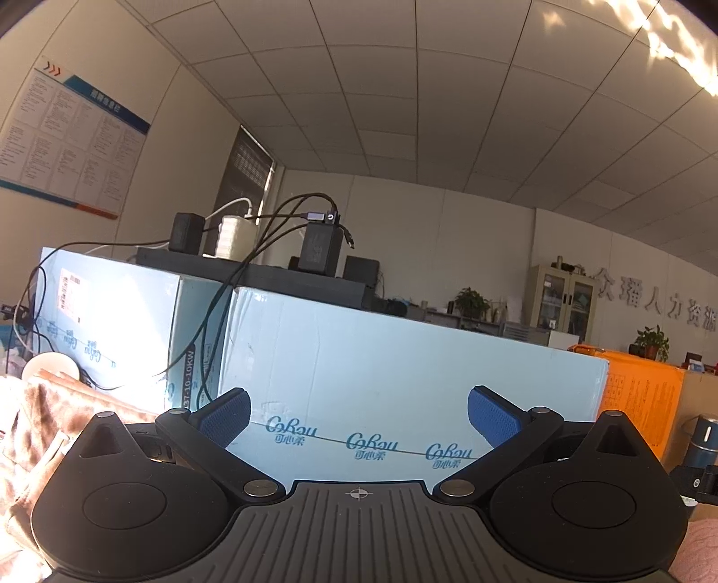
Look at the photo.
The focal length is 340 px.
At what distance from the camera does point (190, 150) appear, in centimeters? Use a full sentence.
Relative to the camera, point (190, 150) sits at a depth of 255.5 centimeters.

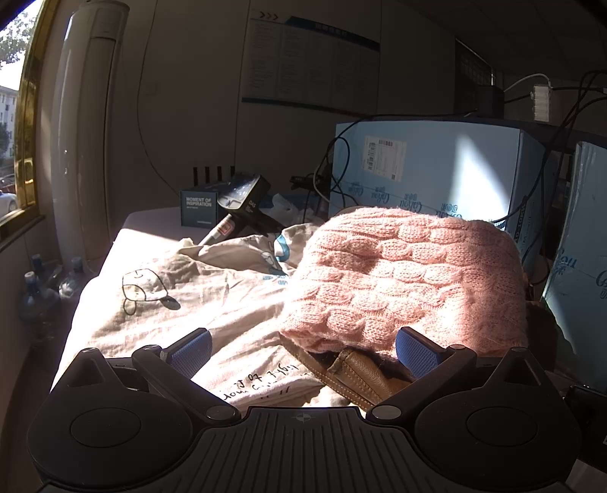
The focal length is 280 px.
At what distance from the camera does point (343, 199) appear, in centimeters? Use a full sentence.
Relative to the camera, point (343, 199) sits at a depth of 64.9 centimeters.

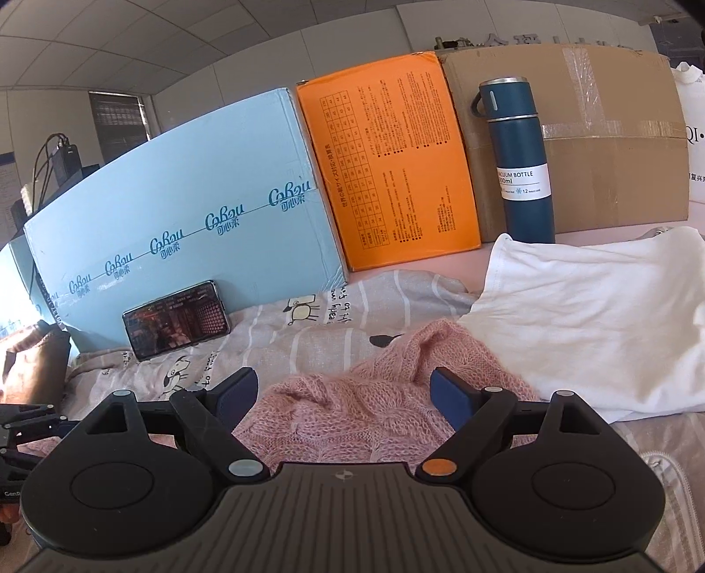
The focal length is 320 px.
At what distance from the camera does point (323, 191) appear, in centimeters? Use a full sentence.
Relative to the camera, point (323, 191) sits at a depth of 43.4 centimeters.

